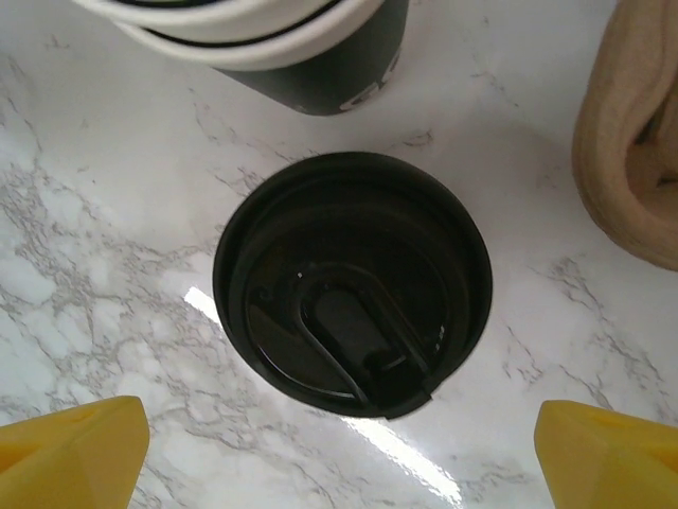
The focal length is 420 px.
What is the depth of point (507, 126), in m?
0.18
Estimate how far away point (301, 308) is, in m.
0.12
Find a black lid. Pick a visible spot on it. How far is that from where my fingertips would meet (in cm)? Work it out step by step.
Where the fingertips would meet: at (341, 419), depth ≈ 9.3 cm
Black lid: at (354, 278), depth ≈ 11.7 cm
Ahead = object depth − fingertip depth = 11.7 − 9.3 = 2.4 cm
Right of the fingertips ≈ 0.4 cm
Down from the fingertips ≈ -3.0 cm
Straight-line distance = √(ahead² + right² + down²) = √(2.4² + 0.4² + (-3.0)²) = 3.9 cm
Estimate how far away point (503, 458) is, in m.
0.19
